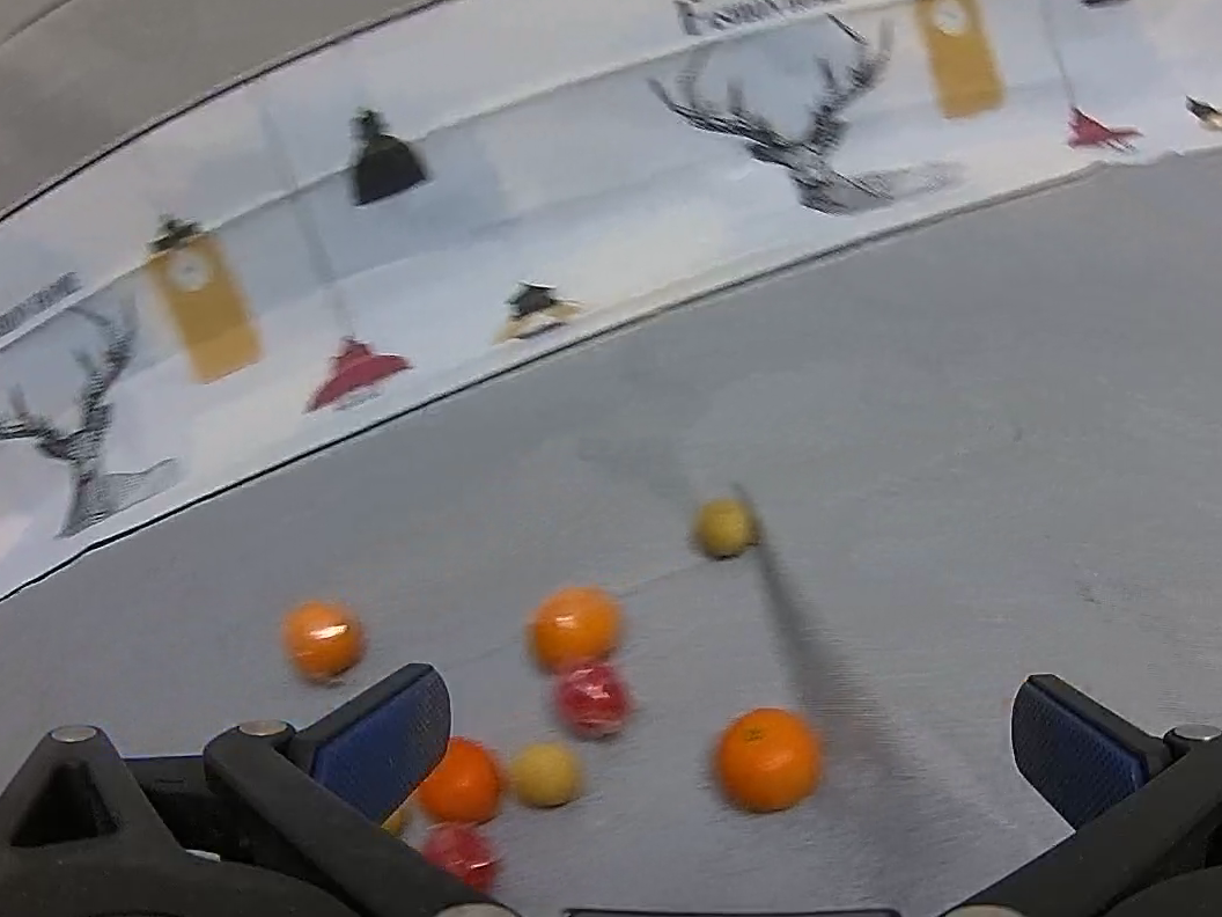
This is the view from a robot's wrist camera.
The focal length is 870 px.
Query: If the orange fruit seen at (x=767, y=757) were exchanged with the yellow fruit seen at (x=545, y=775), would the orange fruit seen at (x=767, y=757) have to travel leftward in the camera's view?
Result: Yes
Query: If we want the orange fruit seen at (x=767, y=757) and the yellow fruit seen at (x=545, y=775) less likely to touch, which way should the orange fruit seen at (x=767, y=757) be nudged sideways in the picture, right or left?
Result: Right
